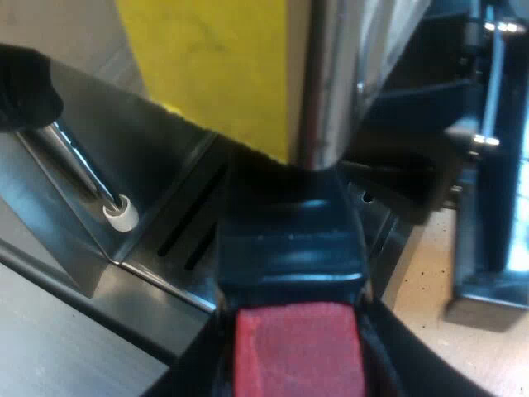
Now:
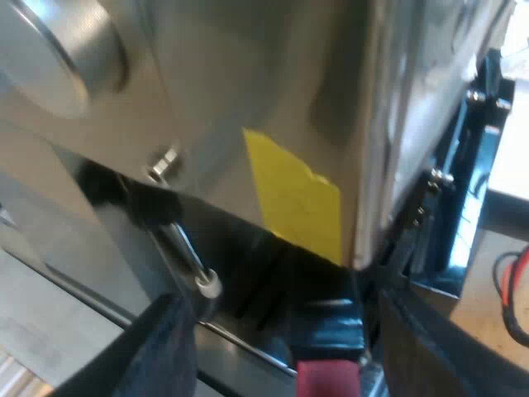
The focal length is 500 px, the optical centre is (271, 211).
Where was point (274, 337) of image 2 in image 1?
[210, 278]
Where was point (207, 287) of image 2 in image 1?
[118, 217]
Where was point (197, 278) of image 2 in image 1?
[104, 206]
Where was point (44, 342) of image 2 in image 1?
out of view
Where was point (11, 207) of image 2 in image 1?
out of view
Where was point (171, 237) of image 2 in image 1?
[53, 147]
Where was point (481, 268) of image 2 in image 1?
hidden
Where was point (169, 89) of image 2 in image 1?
out of view
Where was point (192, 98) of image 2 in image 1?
out of view
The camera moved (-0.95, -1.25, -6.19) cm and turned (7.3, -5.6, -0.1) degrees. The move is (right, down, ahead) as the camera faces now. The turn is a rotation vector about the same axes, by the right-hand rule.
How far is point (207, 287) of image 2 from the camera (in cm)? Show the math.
Same point in image 1: (118, 217)
Lens distortion: small
Without the rotation = (118, 217) rotated by (-7.3, 5.6, 0.1) degrees = (169, 280)
Shift in x = 169 - 207 = -38 px
Pixels from centre = 169 - 271 = -102 px
Depth = (focal length * move right - pixels from centre * move ahead) / shift = (500 * (-0.95) - (-102) * (-6.19)) / (-38) = (-475 - 631.38) / (-38) = -1106.38 / (-38) = 29.1 cm
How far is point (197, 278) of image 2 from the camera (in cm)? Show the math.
Same point in image 1: (104, 206)
Lens distortion: small
Without the rotation = (104, 206) rotated by (-7.3, 5.6, 0.1) degrees = (156, 269)
Shift in x = 156 - 197 = -41 px
Pixels from centre = 156 - 271 = -115 px
Depth = (focal length * move right - pixels from centre * move ahead) / shift = (500 * (-0.95) - (-115) * (-6.19)) / (-41) = (-475 - 711.85) / (-41) = -1186.85 / (-41) = 28.9 cm
